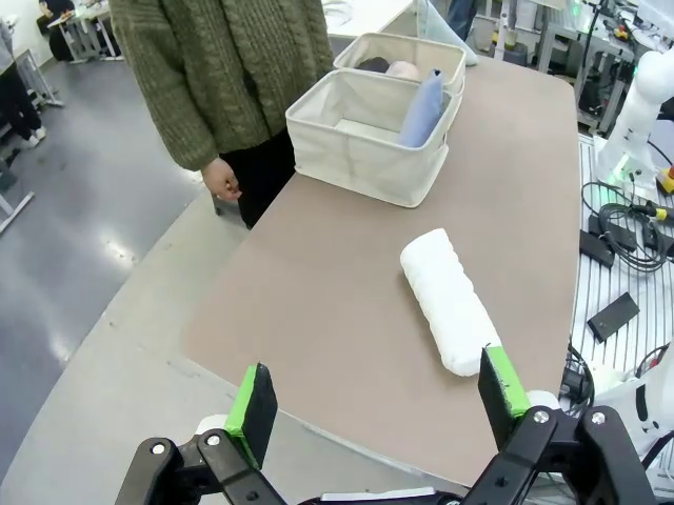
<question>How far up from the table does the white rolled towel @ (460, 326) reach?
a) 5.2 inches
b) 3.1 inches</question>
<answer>b)</answer>
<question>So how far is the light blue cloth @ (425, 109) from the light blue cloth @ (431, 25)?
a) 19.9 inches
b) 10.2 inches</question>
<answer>a)</answer>
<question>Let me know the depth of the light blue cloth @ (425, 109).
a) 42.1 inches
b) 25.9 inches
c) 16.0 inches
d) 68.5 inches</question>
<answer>b)</answer>
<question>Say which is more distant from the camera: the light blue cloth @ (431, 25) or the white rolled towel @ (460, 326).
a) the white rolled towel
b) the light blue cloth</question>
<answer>b)</answer>
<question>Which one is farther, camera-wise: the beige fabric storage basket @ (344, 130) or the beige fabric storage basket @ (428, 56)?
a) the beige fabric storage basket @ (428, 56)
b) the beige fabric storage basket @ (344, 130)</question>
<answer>a)</answer>
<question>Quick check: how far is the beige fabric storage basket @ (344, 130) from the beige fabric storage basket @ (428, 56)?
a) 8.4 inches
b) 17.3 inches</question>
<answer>b)</answer>
